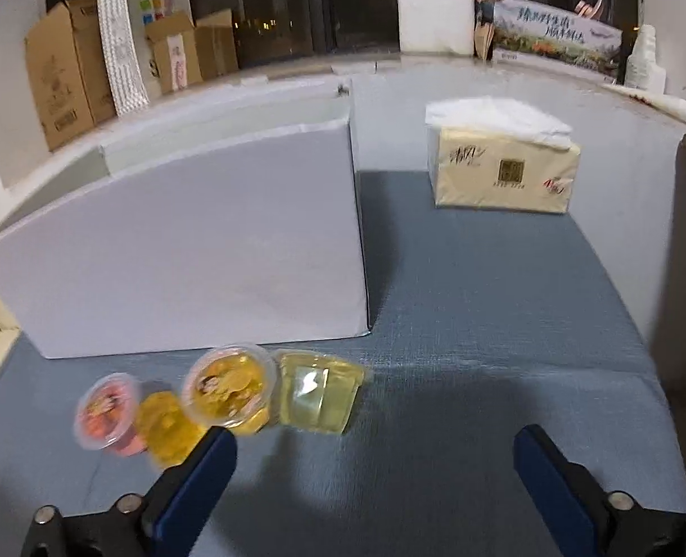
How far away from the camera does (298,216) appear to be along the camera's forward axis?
0.480 feet

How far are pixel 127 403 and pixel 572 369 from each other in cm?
24.2

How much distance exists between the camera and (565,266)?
23.1 centimetres

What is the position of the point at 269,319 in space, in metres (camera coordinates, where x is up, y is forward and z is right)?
(-0.022, 0.187, -0.041)

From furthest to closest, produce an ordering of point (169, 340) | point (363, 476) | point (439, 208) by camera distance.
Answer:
point (439, 208)
point (169, 340)
point (363, 476)

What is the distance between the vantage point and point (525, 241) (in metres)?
0.259

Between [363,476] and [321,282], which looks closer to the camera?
[363,476]

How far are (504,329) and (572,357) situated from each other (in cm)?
4.6

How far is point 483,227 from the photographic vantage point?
0.278 m

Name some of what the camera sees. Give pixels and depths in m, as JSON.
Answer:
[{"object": "orange cup", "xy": [230, 384], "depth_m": 0.145}, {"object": "tissue pack", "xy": [502, 173], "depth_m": 0.275}, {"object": "pale cup", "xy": [320, 393], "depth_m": 0.138}, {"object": "white box", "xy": [182, 258], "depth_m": 0.158}, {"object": "yellow cup", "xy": [168, 429], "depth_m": 0.133}, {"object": "pink cup", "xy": [106, 410], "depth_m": 0.140}]

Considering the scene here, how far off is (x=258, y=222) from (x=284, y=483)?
0.117 meters

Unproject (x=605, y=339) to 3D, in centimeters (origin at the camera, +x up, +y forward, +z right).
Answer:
(-3.3, 17.2, 16.8)

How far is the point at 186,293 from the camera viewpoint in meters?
0.174

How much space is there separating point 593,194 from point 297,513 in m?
0.537

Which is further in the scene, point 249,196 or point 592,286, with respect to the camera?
point 592,286

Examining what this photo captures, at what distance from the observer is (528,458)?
84 mm

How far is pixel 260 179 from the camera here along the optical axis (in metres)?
0.135

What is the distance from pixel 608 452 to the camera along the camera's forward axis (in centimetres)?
11.7
